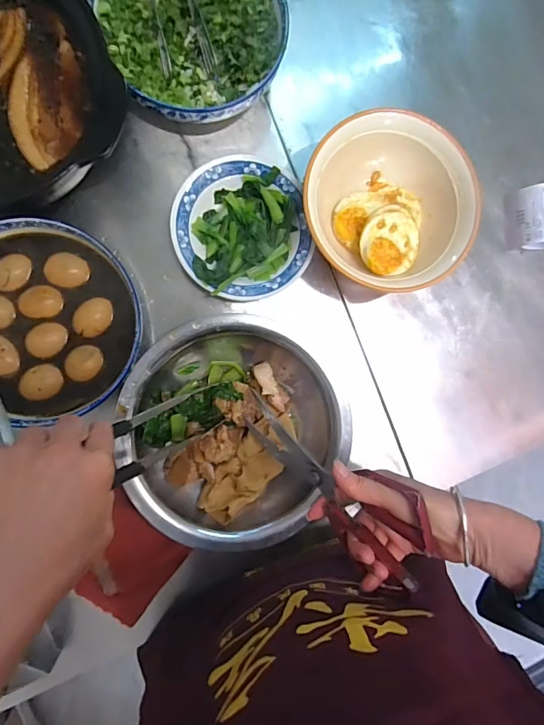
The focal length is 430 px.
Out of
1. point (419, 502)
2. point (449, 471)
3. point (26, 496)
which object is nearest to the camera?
point (26, 496)

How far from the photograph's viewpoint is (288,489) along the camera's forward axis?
563 millimetres

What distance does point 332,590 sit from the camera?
1.276 ft

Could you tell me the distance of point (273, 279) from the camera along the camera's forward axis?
0.523 metres

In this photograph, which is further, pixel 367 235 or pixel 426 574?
pixel 367 235

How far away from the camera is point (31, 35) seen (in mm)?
468

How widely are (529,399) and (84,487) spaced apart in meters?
0.590

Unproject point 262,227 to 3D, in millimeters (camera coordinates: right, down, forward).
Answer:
(-12, -164, 525)

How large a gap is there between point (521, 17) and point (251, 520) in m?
0.784

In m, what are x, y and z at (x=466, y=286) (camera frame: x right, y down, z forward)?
(0.271, -0.106, 0.601)

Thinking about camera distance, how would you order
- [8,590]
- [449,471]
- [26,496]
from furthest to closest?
[449,471] → [26,496] → [8,590]

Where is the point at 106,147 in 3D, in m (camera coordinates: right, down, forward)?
(-0.169, -0.220, 0.443)

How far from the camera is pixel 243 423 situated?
0.529 meters

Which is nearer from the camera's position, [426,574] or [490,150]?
[426,574]

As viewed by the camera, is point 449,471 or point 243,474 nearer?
point 243,474

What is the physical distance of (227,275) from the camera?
511mm

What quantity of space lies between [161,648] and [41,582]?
13.71 inches

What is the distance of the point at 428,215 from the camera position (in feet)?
1.841

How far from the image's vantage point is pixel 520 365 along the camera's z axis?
0.610m

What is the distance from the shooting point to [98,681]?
4.200 ft

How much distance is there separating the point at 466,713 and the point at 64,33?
678 mm

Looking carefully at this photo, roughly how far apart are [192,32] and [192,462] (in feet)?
1.692

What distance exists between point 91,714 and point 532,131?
173.4 centimetres
